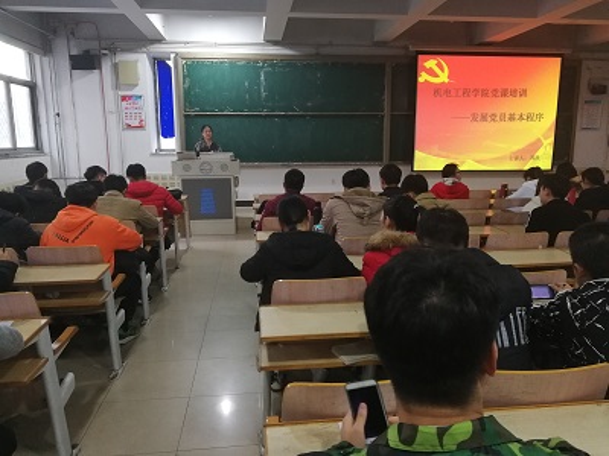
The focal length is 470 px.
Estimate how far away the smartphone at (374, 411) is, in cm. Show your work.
Edge pixels: (356, 381), (372, 441)
True size across the line of sight ≈ 15.6 cm
Apparent size = √((372 - 356)² + (441 - 381)²) = 62 px
Distance from the camera = focal length × true size / apparent size = 470 × 15.6 / 62 = 118.3 cm
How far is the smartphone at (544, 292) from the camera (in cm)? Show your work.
Edge pixels: (531, 292), (555, 292)
True size across the line of sight ≈ 12.1 cm
Apparent size = 555 - 531 = 24 px
Distance from the camera = focal length × true size / apparent size = 470 × 12.1 / 24 = 237.0 cm
